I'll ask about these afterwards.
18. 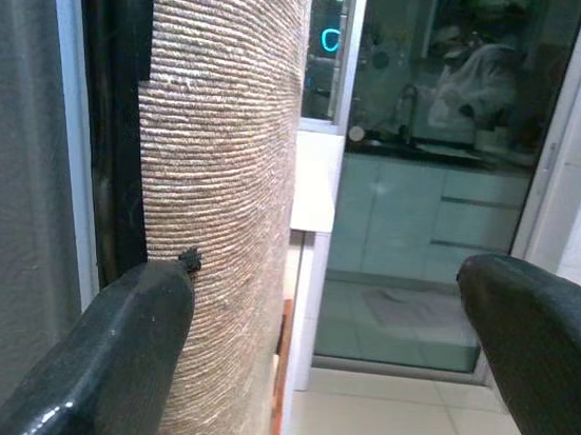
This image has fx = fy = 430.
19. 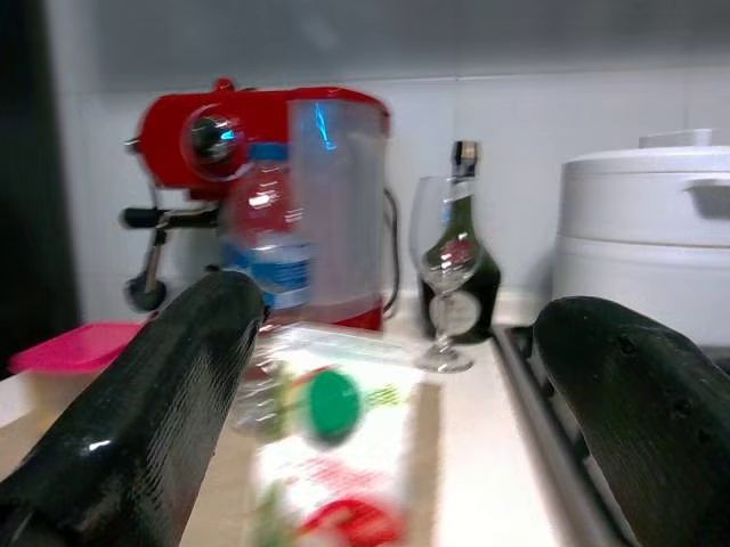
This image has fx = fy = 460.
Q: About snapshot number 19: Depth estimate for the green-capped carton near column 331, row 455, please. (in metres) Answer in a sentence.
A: The green-capped carton near column 331, row 455 sits about 0.209 metres away.
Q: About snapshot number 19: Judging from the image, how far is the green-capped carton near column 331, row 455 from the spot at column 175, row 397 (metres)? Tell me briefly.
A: Roughly 0.161 metres.
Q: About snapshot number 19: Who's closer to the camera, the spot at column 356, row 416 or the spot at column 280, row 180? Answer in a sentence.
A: It's the spot at column 356, row 416.
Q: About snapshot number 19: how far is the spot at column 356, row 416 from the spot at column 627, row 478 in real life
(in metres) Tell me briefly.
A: Estimated: 0.150 metres.
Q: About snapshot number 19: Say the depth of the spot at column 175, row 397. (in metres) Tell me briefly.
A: Looks like 0.063 metres.
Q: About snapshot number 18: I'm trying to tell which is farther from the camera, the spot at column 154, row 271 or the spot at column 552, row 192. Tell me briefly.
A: The spot at column 552, row 192, I'd say.
